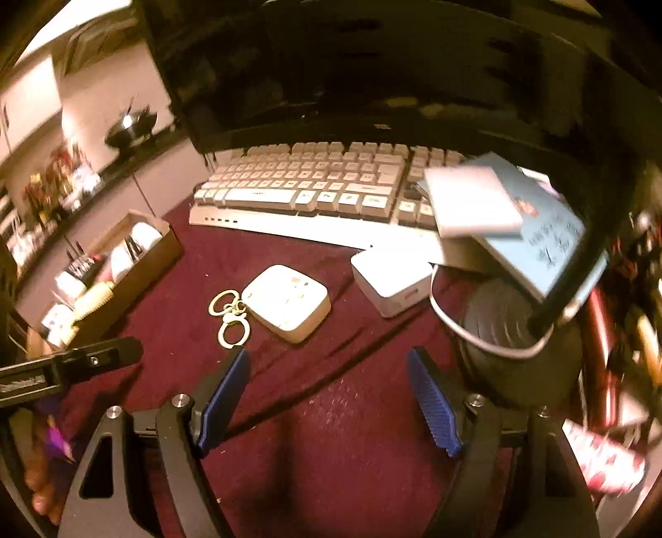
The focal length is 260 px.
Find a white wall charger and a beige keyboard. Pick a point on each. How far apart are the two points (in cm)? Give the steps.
White wall charger: pixel (394, 279), depth ~ 16.9 cm
Beige keyboard: pixel (357, 197), depth ~ 23.6 cm
Gap across the image ~ 8.1 cm
Depth gap = 23.6 - 16.9 = 6.7 cm
Distance = sqrt(gap across the image**2 + depth gap**2) = sqrt(8.1**2 + 6.7**2) = 10.5 cm
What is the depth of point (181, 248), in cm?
27.9
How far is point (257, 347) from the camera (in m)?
0.178
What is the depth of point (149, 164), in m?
0.804
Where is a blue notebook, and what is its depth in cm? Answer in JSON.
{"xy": [534, 256], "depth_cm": 14.0}
